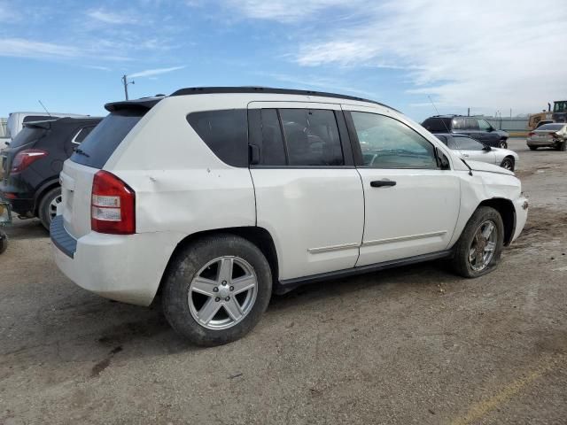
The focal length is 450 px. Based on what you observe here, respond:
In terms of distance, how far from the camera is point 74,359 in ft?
10.3

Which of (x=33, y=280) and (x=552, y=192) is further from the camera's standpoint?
(x=552, y=192)

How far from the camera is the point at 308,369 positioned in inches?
117

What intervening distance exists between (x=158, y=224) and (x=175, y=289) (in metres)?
0.47

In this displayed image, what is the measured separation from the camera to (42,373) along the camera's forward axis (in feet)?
9.71

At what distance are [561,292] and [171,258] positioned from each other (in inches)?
140

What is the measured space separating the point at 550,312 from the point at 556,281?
0.87 meters

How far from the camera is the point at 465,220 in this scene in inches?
174

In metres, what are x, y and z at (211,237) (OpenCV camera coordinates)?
(-0.50, 0.18, 3.14)

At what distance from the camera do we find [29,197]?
21.3ft

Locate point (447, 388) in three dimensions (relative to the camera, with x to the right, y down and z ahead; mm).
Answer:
(997, 1067, 2748)

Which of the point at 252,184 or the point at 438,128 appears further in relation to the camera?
the point at 438,128

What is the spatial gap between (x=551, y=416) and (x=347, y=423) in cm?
112

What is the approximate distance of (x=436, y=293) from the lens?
169 inches

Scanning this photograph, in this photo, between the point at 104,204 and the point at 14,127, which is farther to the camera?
the point at 14,127

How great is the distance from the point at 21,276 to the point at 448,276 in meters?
4.60

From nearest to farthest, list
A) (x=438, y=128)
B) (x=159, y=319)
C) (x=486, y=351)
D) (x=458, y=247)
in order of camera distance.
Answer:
(x=486, y=351), (x=159, y=319), (x=458, y=247), (x=438, y=128)

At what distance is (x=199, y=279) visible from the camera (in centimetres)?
314

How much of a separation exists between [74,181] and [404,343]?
8.75ft

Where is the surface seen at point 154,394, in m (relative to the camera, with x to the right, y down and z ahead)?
(-0.78, 1.09, 2.72)

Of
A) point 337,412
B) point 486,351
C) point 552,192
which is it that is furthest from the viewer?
point 552,192

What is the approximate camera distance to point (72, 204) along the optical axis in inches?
131

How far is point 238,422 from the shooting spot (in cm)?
247
